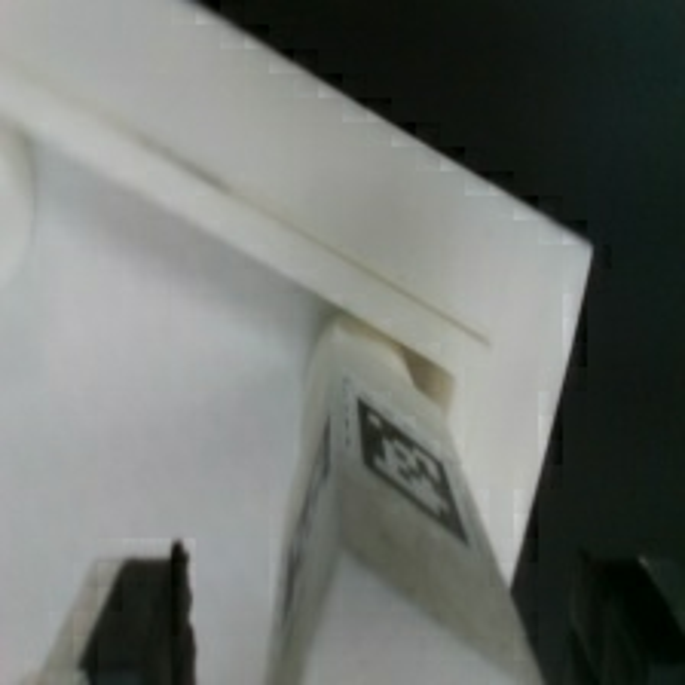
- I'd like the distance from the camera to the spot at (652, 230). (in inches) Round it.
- Close to 6 in.
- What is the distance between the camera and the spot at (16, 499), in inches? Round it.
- It's 6 in away.
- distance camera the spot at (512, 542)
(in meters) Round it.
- About 0.13 m from the camera.
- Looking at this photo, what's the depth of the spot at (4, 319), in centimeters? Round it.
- I'd estimate 14 cm.
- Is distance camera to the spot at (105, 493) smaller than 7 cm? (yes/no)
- no
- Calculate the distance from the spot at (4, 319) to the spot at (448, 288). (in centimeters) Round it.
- It's about 13 cm.
